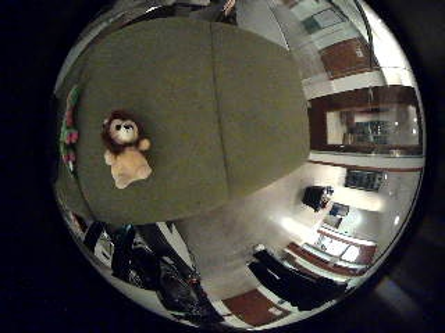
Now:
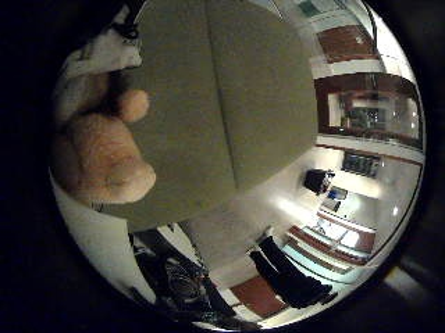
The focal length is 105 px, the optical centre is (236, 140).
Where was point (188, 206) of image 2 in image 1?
[185, 204]
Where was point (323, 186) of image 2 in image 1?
[322, 202]
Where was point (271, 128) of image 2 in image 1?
[262, 144]
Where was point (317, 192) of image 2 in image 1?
[316, 208]
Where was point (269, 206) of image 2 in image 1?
[266, 220]
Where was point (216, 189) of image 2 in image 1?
[210, 192]
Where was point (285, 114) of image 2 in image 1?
[276, 132]
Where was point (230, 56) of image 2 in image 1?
[228, 83]
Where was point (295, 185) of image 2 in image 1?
[293, 201]
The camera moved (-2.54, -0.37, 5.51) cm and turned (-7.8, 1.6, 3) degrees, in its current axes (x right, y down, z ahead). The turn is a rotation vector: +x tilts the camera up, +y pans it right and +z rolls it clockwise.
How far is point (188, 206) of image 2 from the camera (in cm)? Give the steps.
In image 1: (185, 204)
Lens distortion: too large to triangulate
Estimated depth ≈ 19.9 cm
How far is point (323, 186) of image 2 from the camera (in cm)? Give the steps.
In image 1: (322, 202)
Lens distortion: too large to triangulate
Estimated depth ≈ 117.7 cm
